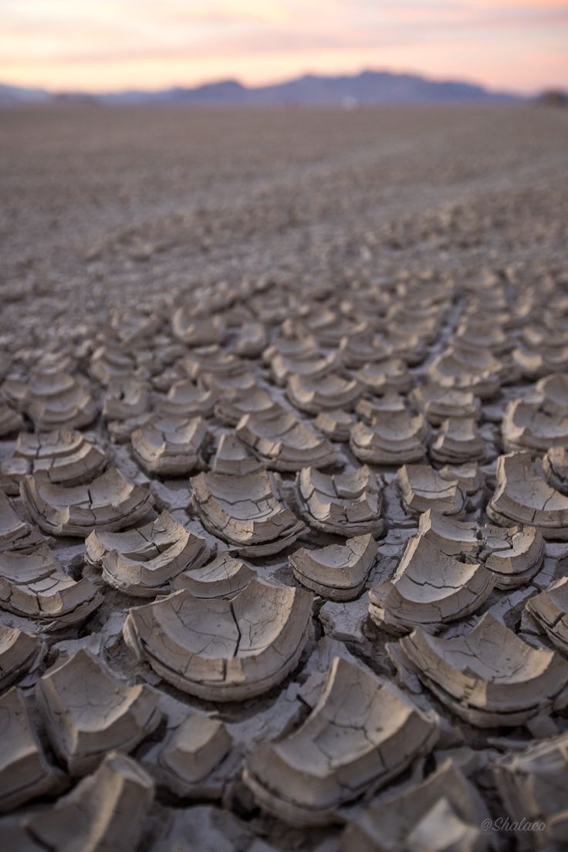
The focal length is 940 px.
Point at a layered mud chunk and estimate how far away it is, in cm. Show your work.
Location: (340, 748)
Opposite edges: (259, 802), (409, 698)
Size in the image = sqrt((409 - 259)^2 + (802 - 698)^2) = 183 px
True size ≈ 8.0 cm
Depth = focal length * true size / size in the image = 940 * 8.0 / 183 = 41.1 cm
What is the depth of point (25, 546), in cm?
54.8
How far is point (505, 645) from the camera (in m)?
0.47
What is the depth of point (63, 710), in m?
0.43
